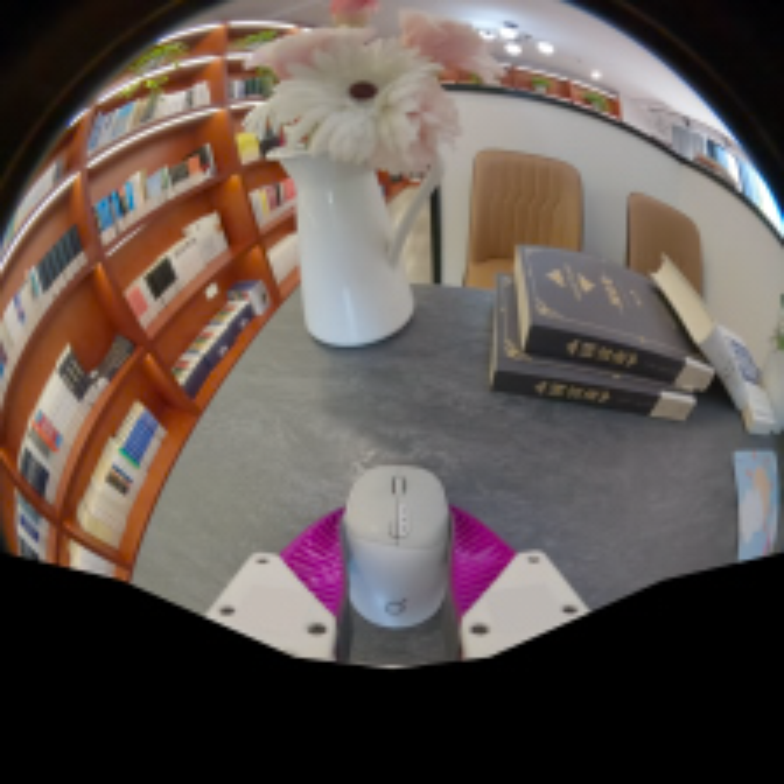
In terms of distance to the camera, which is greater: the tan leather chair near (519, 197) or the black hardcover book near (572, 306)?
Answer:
tan leather chair
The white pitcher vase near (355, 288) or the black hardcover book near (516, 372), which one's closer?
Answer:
black hardcover book
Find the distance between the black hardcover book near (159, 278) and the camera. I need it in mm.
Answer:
957
